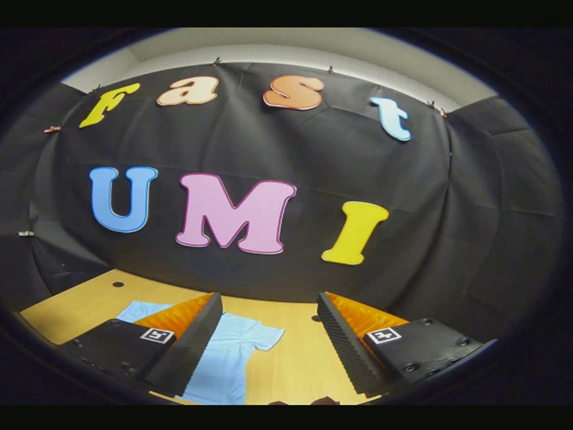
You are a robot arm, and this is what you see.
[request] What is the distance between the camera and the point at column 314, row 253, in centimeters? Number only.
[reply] 64.6
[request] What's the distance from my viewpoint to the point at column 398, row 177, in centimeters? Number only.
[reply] 58.5
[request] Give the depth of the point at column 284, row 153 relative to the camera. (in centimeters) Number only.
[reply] 53.3
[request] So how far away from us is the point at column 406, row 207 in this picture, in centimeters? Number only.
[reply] 62.4
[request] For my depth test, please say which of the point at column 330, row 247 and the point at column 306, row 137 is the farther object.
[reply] point at column 330, row 247
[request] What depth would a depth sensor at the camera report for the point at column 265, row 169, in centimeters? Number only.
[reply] 53.8
